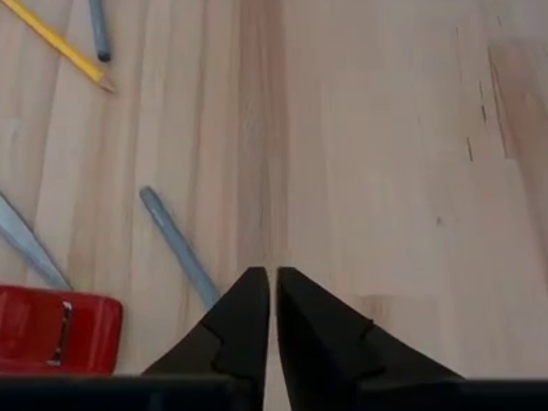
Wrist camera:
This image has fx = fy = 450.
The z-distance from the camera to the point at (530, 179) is 22.9 centimeters.
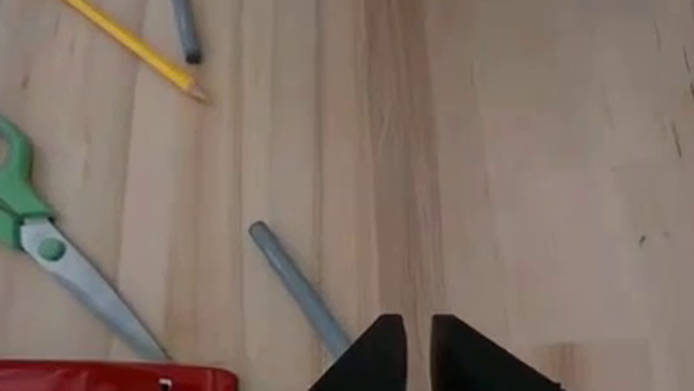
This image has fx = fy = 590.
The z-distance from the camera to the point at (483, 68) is 25.7 centimeters.
